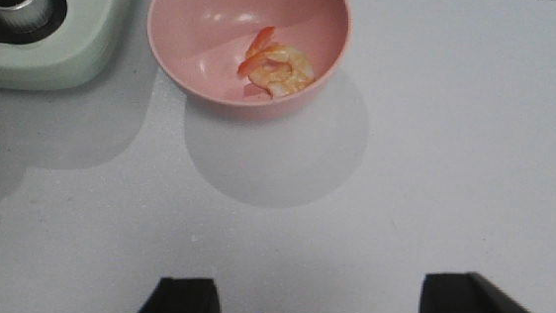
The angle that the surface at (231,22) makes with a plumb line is 54 deg.
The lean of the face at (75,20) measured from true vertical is 86 deg.
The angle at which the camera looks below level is 64 deg.
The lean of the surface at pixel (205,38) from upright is 43 deg.
